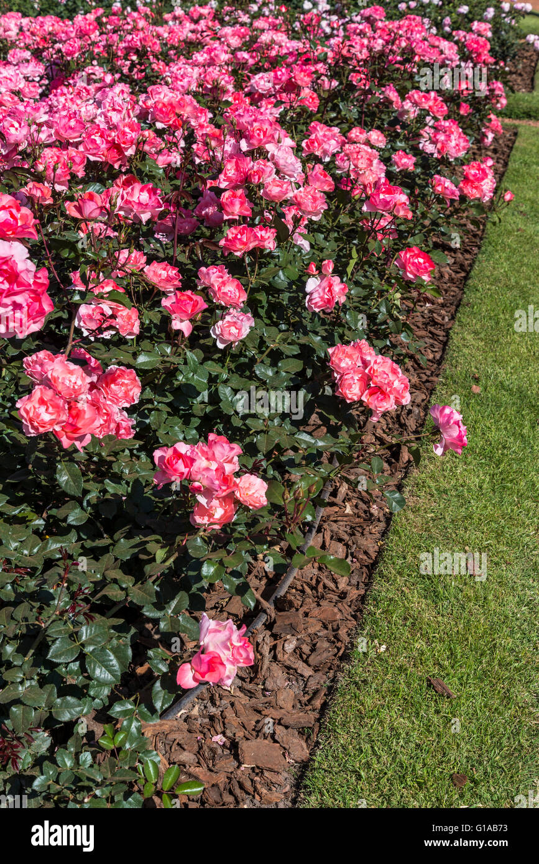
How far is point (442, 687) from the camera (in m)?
2.463
